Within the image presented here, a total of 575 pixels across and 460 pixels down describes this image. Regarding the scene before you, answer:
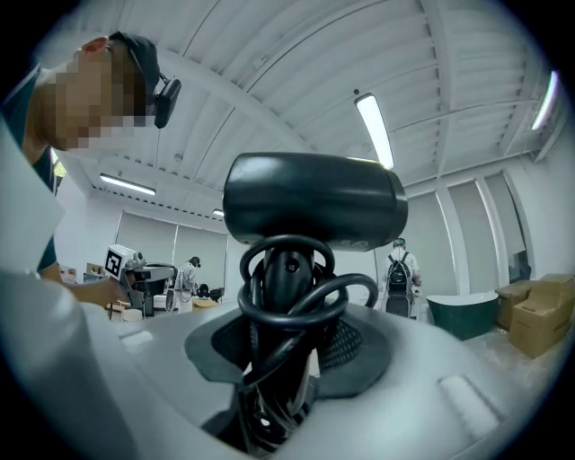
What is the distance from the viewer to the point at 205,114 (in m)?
1.095

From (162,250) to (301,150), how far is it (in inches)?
171.57

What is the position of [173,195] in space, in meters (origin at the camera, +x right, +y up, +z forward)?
(-2.689, 0.830, 2.602)

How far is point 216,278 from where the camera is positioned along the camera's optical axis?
413.4 centimetres

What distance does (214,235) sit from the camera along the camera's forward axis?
4.402 m

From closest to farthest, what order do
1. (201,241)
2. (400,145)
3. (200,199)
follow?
1. (400,145)
2. (200,199)
3. (201,241)

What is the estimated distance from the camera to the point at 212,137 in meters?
1.422

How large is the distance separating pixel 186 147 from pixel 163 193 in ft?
5.825

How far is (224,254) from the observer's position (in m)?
4.530

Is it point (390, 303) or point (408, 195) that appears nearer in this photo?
point (390, 303)

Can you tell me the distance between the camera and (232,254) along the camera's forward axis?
183.69 inches

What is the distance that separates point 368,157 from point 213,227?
4688mm

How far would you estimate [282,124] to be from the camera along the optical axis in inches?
50.96

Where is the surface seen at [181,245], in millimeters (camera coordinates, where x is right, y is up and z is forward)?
(-3245, -472, 3540)

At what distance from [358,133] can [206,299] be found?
4998mm

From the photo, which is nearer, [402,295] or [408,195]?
[402,295]

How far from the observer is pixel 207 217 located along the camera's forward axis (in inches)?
163.03

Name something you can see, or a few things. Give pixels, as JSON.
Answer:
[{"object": "hair dryer", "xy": [312, 211]}]
